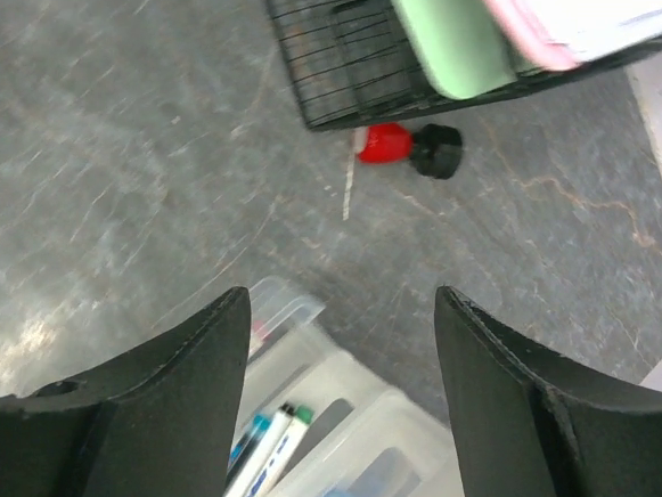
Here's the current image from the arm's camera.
Need the farther of pixel column 369, row 413 and pixel column 304, row 107 from the camera. Tell me briefly.
Pixel column 304, row 107 is the more distant one.
Camera distance of pixel column 217, row 55? Tell me briefly.
The depth is 32.8 cm.
Estimate depth: pixel column 580, row 201. Tell me briefly.
The depth is 46.6 cm.
pixel column 367, row 479 further from lens than pixel column 488, row 206
True or false?
false
What's the z-distance of pixel column 90, row 343 from the camera? Tell me briefly.
It's about 31.9 cm away.
